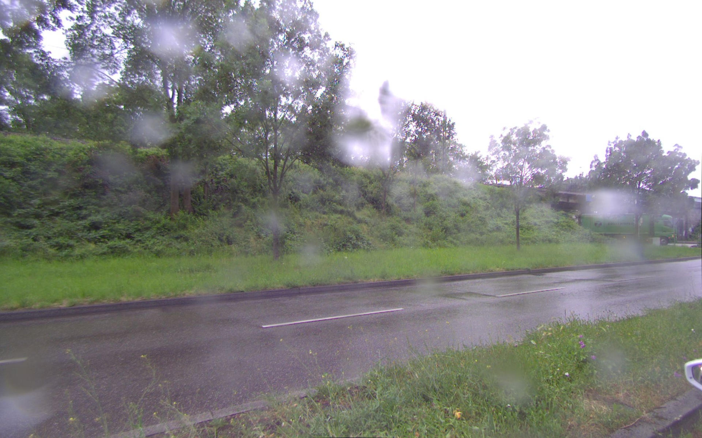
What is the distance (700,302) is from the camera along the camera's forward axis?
19.2 ft

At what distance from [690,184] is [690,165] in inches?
74.1

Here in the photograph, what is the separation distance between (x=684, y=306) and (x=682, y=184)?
26923 mm

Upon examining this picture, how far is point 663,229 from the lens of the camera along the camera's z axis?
44.0 metres

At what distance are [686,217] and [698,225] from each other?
2819 mm

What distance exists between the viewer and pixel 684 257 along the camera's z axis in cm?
2339

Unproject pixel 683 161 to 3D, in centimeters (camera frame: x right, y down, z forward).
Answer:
(2407, -422, 2629)

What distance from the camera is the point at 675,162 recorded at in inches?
1061

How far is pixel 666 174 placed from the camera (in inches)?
1170

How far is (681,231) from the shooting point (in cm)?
6748

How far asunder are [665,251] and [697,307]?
73.5 feet

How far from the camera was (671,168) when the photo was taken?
85.6 feet

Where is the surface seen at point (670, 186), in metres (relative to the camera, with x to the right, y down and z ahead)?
(23.06, -2.47, 26.18)

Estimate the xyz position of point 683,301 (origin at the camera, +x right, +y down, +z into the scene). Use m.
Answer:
(5.86, 1.37, 6.40)

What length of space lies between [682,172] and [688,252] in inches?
243

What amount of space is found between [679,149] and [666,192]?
3200 millimetres

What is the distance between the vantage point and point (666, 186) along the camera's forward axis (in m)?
29.3

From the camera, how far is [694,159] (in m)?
26.1
